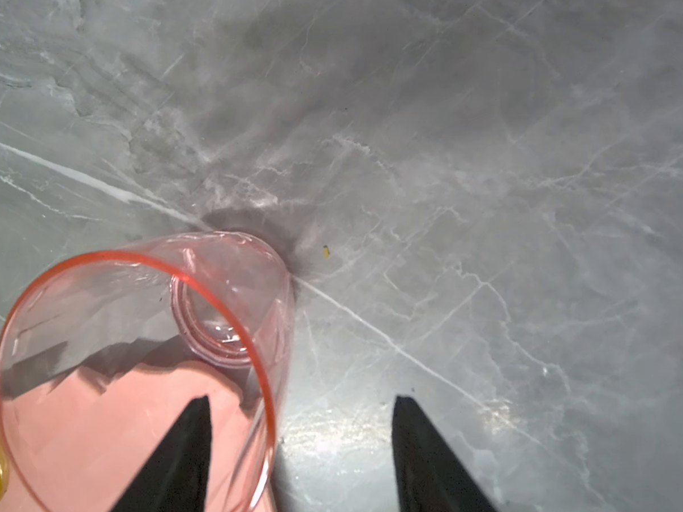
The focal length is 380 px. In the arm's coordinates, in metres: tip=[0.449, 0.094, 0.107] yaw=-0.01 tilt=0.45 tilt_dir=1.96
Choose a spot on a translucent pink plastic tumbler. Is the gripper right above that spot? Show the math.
Translucent pink plastic tumbler: at (158, 323)
Going straight down, the gripper lands at: (327, 304)
Gap right in the picture: about -0.086 m
Gap up in the picture: about -0.013 m
Picture right, in the arm's axes = (cos(yaw), sin(yaw)) = (cos(-0.01), sin(-0.01)) = (1.000, -0.010)
Picture up, in the arm's axes = (-sin(yaw), cos(yaw)) = (0.010, 1.000)
Move = gap right * picture right + gap up * picture up = -0.086 * (1.000, -0.010) + (-0.013) * (0.010, 1.000) = (-0.086, -0.012) m
Goal = tip + move = (0.449, 0.094) + (-0.086, -0.012) = (0.363, 0.082) m
Distance to move = sqrt((-0.086)^2 + (-0.012)^2) = 0.087 m
Lined up (within 0.02 m)? 0.087 >= 0.02, so no
